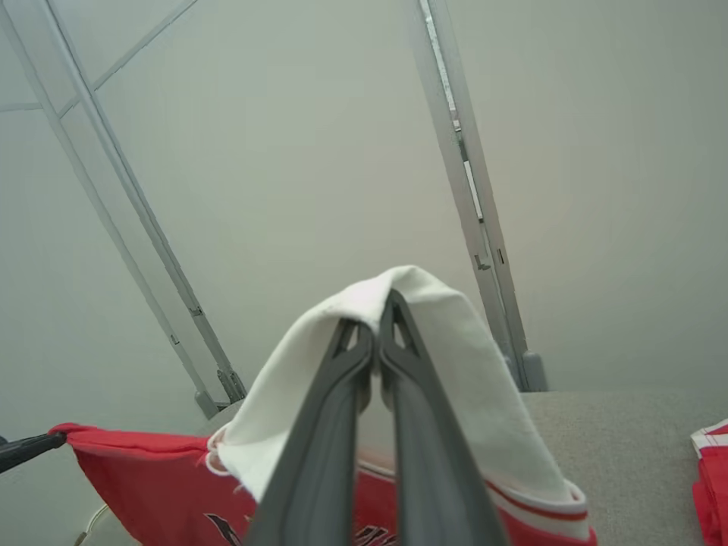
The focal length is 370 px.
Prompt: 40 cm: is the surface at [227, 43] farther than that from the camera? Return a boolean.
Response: True

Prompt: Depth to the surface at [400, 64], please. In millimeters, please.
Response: 712 mm

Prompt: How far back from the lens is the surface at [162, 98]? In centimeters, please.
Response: 99.0 cm

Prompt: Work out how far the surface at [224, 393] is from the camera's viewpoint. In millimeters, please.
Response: 1357 mm

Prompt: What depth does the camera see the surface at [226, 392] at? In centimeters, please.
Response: 135.2 cm

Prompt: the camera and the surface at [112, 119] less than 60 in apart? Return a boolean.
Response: True

